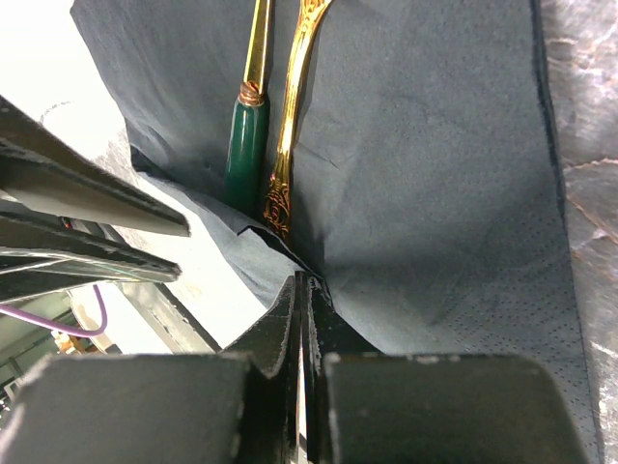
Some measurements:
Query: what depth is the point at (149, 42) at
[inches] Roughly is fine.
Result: 6
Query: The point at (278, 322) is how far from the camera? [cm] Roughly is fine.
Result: 10
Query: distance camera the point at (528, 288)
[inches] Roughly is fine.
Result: 4
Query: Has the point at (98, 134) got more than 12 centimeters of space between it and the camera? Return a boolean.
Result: true
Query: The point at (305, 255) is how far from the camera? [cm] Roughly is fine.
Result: 15
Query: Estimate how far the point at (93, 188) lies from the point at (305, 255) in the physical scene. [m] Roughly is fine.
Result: 0.08
